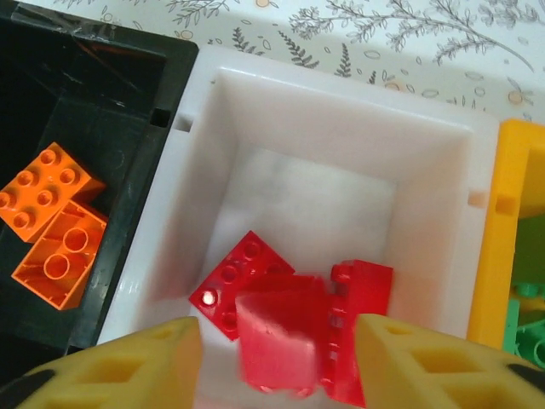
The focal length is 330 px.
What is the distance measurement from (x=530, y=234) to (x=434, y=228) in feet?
0.28

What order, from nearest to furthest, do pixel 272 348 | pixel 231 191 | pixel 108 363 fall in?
pixel 108 363, pixel 272 348, pixel 231 191

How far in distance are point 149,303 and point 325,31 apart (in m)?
0.20

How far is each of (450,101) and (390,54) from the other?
5.0cm

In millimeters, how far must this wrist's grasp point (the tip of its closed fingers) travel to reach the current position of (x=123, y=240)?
63

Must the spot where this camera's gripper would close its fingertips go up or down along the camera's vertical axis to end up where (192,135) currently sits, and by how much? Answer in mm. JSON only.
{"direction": "up", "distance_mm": 61}

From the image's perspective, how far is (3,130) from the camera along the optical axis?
7.08 inches

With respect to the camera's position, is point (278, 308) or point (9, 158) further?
point (9, 158)

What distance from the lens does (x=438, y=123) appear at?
12.8cm

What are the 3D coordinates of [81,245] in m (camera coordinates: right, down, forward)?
(-0.101, 0.022, 0.172)

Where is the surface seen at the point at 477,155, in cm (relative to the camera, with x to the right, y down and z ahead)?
(7.6, -1.8, 12.3)

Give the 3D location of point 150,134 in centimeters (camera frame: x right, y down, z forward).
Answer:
(-4.7, -2.6, 12.5)

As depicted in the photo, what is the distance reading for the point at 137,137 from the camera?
0.674 feet

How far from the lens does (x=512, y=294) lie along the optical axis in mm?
180

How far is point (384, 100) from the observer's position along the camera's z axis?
12.8cm

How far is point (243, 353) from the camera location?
5.74 inches

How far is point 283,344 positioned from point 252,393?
2.40 inches

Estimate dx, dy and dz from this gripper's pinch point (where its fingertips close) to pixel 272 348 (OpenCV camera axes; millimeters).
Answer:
(-2, 26, 49)

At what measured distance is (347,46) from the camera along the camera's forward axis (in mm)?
219

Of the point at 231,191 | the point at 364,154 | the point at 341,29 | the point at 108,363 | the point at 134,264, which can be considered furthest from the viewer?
the point at 341,29

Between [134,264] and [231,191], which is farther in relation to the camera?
[231,191]

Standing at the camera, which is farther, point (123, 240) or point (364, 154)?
point (364, 154)

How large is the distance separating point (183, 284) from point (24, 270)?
0.09 m

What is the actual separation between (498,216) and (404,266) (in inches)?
1.91

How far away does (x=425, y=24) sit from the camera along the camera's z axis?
22.2 centimetres

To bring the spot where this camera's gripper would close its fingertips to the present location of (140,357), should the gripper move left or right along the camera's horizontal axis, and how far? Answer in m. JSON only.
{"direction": "left", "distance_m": 0.030}

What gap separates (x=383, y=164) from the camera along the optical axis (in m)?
0.18
